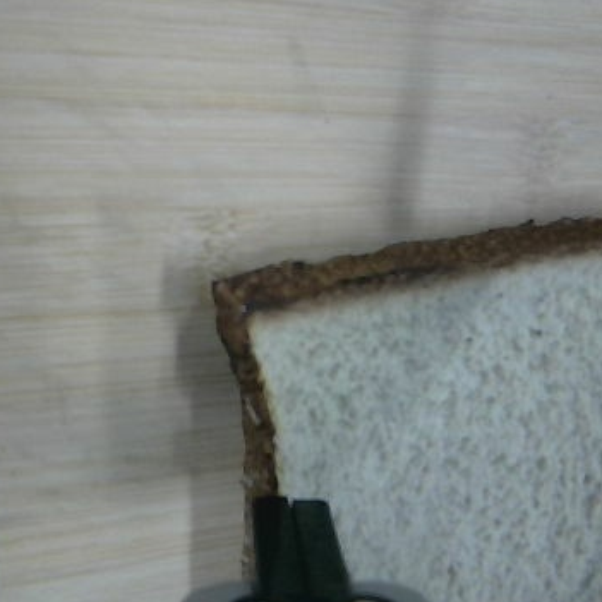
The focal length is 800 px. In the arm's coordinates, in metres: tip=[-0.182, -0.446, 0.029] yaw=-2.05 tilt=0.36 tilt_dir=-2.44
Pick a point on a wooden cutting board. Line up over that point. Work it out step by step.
Wooden cutting board: pixel (191, 93)
Spot straight below the gripper: (260, 506)
Offset right in the image ≈ -0.014 m
Offset up in the image ≈ 0.090 m
Image right, in the arm's axes = (cos(yaw), sin(yaw)) = (cos(-2.05), sin(-2.05)) = (-0.461, -0.887)
Image up, in the arm's axes = (-sin(yaw), cos(yaw)) = (0.887, -0.461)
Move = offset right × image right + offset up × image up = -0.014 × (-0.461, -0.887) + 0.090 × (0.887, -0.461) = (0.086, -0.029) m
Target = tip + move = (-0.182, -0.446) + (0.086, -0.029) = (-0.096, -0.475) m
Distance to move = √(0.086² + (-0.029)²) = 0.091 m
Lined up before moving (within 0.02 m)? 0.091 ≥ 0.02, so no
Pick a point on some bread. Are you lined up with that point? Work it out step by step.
Bread: pixel (462, 390)
Spot straight below the gripper: (260, 506)
Offset right in the image ≈ 0.040 m
Offset up in the image ≈ 0.027 m
Image right, in the arm's axes = (cos(yaw), sin(yaw)) = (cos(-2.05), sin(-2.05)) = (-0.461, -0.887)
Image up, in the arm's axes = (-sin(yaw), cos(yaw)) = (0.887, -0.461)
Move = offset right × image right + offset up × image up = 0.040 × (-0.461, -0.887) + 0.027 × (0.887, -0.461) = (0.006, -0.048) m
Target = tip + move = (-0.182, -0.446) + (0.006, -0.048) = (-0.176, -0.494) m
Distance to move = √(0.006² + (-0.048)²) = 0.048 m
Lined up (within 0.02 m)? 0.048 ≥ 0.02, so no
